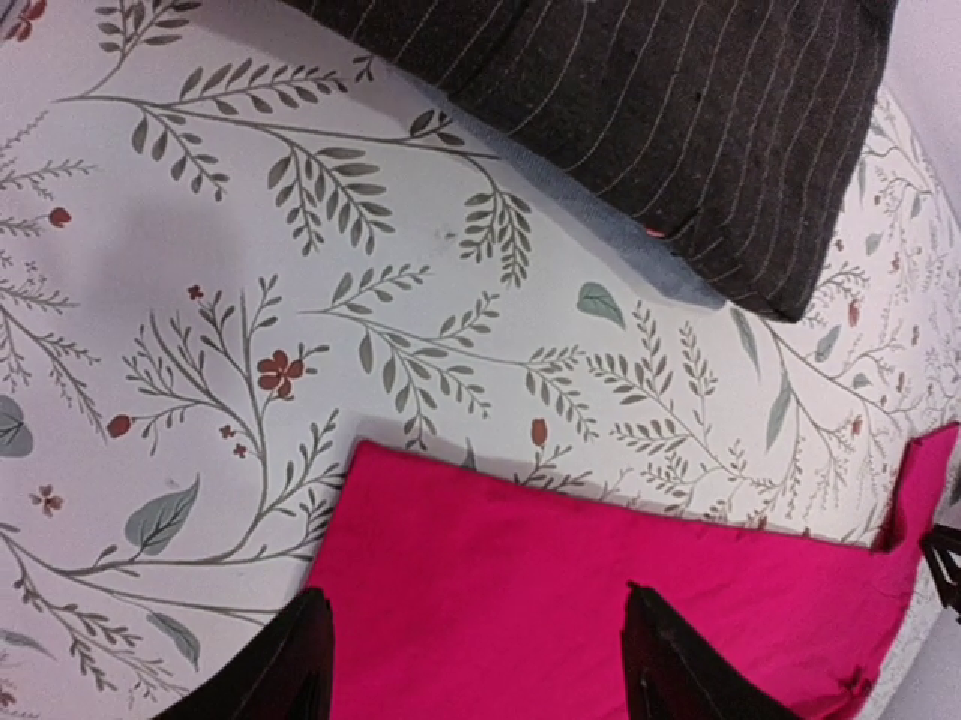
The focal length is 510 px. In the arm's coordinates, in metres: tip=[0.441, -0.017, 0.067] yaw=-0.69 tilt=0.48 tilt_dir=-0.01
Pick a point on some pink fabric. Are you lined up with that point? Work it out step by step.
Pink fabric: pixel (475, 588)
Going straight down, the gripper lands at: (400, 494)
Error right in the image ~ 0.025 m
Error up in the image ~ -0.041 m
Image right, in the arm's axes = (cos(yaw), sin(yaw)) = (cos(-0.69), sin(-0.69)) = (0.771, -0.637)
Image up, in the arm's axes = (-sin(yaw), cos(yaw)) = (0.637, 0.771)
Move = error right * image right + error up * image up = 0.025 * (0.771, -0.637) + (-0.041) * (0.637, 0.771) = (-0.007, -0.048) m
New position = tip + move = (0.441, -0.017) + (-0.007, -0.048) = (0.434, -0.065) m
Length of the move = sqrt((-0.007)**2 + (-0.048)**2) = 0.049 m
Lined up (within 0.02 m)? 0.049 >= 0.02, so no
